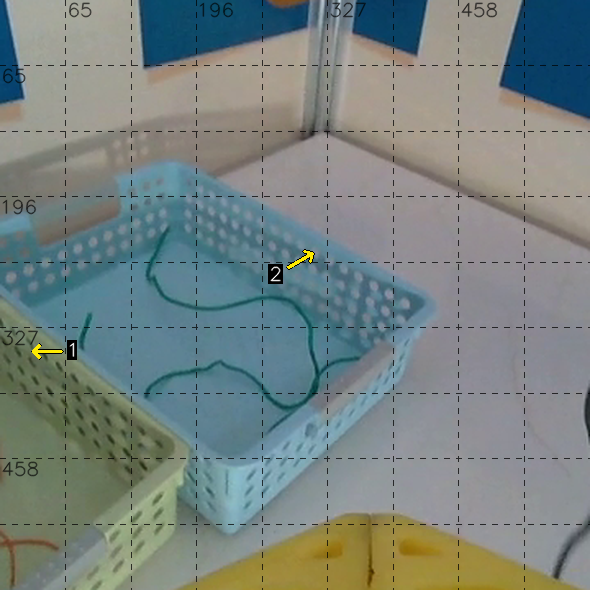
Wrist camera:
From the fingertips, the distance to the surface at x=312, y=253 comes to 0.433 m.
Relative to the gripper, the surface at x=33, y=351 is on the left.
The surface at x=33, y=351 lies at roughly 0.401 m from the camera.
